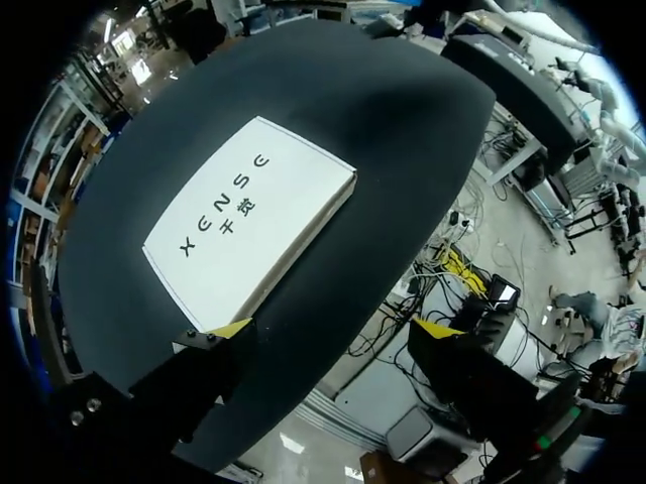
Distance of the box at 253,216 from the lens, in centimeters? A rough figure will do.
17 cm

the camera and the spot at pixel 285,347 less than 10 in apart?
yep

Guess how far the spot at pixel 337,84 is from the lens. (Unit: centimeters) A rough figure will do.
27 cm

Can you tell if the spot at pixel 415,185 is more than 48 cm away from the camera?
nope

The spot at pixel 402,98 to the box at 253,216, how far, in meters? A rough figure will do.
0.30 m

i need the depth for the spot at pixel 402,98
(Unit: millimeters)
267 mm

